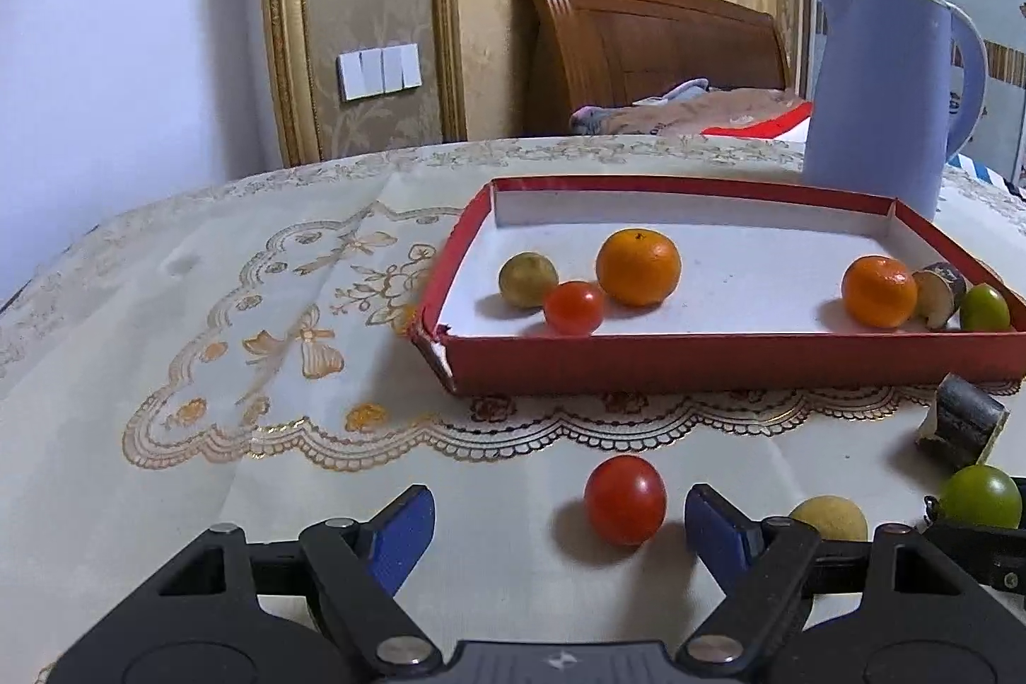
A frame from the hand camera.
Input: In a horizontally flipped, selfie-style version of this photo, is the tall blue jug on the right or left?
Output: left
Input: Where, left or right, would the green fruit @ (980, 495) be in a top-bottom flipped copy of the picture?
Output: right
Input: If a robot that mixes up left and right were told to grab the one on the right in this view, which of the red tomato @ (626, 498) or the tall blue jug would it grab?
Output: the red tomato
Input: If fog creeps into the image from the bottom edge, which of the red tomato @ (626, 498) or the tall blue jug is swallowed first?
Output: the red tomato
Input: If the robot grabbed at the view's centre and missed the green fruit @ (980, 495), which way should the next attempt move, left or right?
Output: right
